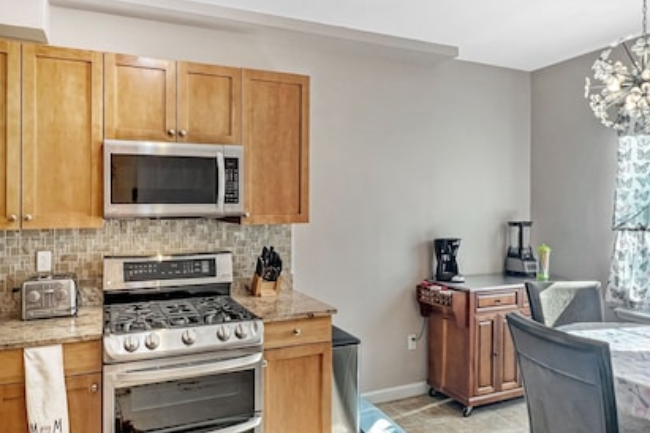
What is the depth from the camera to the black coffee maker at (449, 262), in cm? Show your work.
Edges: (447, 237), (447, 282)
True span parallel to the image plane ≈ 35.0 cm
Span in pixels = 282 − 237 = 45 px
Focal length ≈ 490 px
Depth = focal length × true span ÷ span in pixels = 490 × 35.0 ÷ 45 = 381.1 cm
